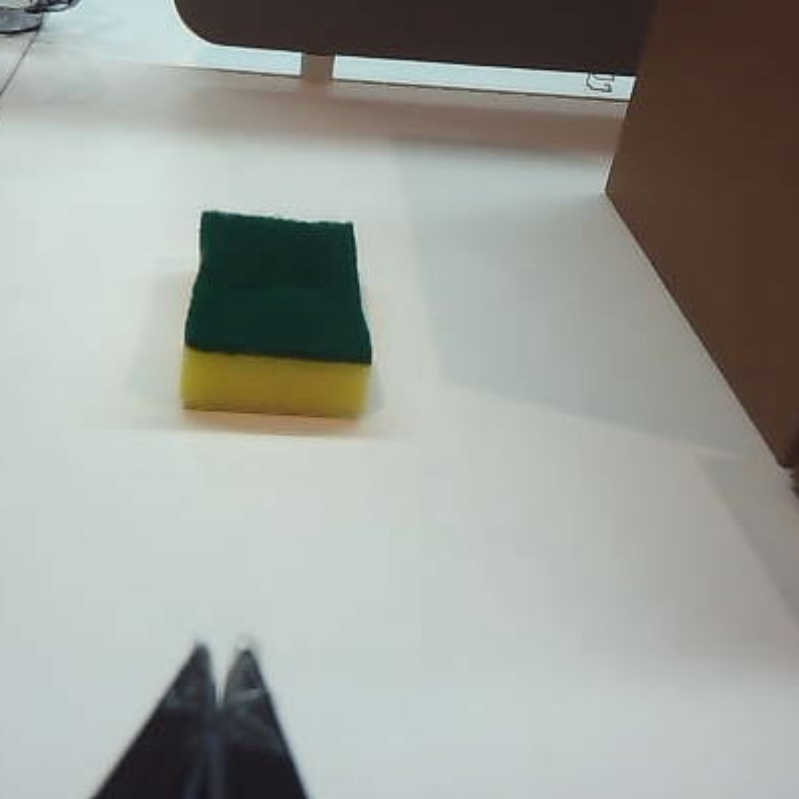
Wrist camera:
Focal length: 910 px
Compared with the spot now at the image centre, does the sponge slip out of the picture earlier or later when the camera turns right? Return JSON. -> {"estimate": "earlier"}
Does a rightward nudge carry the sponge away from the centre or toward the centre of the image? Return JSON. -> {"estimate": "toward the centre"}
